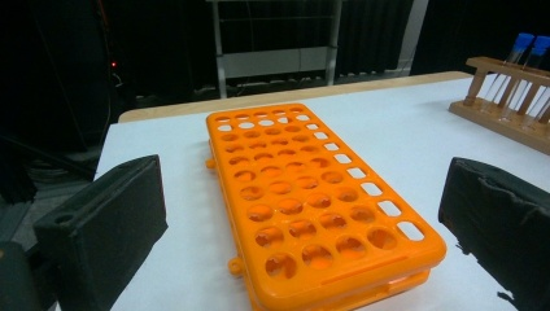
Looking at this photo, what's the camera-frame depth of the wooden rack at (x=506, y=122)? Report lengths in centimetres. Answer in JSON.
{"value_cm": 39.8}

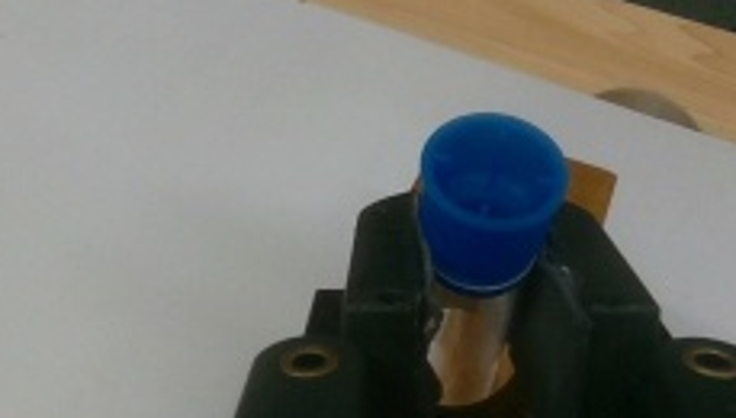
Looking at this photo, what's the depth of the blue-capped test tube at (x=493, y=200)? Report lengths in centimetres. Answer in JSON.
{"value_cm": 6.9}

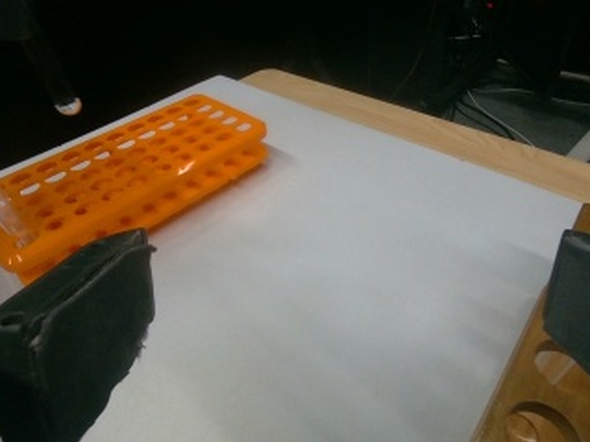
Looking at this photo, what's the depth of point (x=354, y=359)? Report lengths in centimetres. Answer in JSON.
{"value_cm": 24.9}

